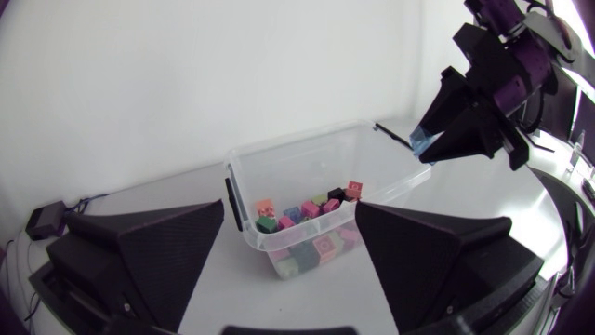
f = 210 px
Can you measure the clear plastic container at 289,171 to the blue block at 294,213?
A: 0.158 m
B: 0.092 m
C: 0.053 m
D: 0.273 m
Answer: B
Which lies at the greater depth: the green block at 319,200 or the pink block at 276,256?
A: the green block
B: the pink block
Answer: A
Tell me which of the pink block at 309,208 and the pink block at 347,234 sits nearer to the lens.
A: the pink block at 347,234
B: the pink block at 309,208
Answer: A
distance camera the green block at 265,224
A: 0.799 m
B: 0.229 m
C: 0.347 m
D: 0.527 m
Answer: C
